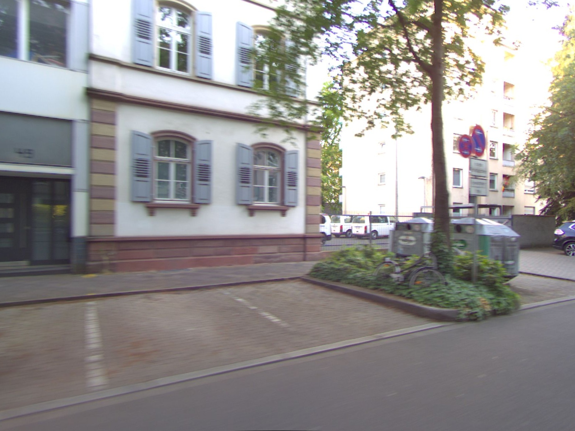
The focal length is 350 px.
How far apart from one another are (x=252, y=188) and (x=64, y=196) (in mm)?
5482

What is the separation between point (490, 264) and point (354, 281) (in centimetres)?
268

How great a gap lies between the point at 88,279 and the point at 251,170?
5.41m

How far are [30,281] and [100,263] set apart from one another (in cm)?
161

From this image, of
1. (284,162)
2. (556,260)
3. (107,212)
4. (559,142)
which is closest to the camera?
(107,212)

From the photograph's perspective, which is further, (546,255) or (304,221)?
(546,255)

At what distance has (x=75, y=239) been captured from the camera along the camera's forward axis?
8.75m

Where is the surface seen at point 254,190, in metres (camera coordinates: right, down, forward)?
(-1.12, -0.83, 12.07)

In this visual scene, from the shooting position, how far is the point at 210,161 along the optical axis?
10.5 meters

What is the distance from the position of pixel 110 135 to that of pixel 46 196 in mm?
2418

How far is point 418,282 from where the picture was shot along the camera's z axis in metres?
6.72

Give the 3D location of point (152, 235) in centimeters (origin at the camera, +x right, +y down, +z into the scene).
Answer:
(-369, 53, 957)

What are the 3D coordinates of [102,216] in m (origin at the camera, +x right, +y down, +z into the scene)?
(-4.73, 0.01, 8.94)

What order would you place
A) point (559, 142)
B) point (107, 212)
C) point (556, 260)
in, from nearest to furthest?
1. point (107, 212)
2. point (556, 260)
3. point (559, 142)

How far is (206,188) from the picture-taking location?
34.1 ft

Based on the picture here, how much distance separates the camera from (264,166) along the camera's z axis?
456 inches

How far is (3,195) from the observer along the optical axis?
887cm

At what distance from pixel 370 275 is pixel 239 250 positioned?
15.4 feet

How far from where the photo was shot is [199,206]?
10.3m

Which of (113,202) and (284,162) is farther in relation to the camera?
(284,162)

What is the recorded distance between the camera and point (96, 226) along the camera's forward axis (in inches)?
350

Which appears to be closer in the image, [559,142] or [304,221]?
[304,221]

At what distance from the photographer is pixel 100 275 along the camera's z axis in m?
8.52
